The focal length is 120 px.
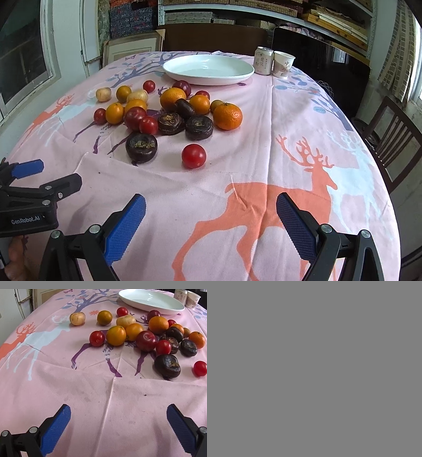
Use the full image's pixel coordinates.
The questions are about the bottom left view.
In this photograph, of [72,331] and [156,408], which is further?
[72,331]

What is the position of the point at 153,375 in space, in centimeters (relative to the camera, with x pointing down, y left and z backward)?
(0.5, -7.9, -17.5)

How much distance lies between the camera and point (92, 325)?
0.27 meters

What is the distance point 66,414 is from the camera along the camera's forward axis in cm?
10.6

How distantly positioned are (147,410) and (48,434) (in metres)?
0.12

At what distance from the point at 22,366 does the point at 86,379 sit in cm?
14.4

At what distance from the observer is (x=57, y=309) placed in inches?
14.30

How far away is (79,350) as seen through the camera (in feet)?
0.72

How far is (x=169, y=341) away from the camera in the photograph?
7.72 inches

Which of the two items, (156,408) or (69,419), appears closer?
(69,419)

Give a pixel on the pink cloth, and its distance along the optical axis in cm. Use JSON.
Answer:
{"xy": [101, 399], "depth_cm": 15.4}

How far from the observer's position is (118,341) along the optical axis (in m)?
0.21

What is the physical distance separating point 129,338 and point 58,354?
0.14 metres

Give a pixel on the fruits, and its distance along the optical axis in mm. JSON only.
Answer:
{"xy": [145, 337], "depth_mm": 186}

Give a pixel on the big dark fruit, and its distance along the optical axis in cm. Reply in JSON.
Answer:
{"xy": [167, 366], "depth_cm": 16.0}

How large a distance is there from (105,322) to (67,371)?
147 mm

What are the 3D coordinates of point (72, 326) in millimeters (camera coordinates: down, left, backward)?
(-119, 82, -279)

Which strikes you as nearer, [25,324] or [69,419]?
[69,419]

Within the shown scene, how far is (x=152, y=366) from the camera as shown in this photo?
18.6 centimetres

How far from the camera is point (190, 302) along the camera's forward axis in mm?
355
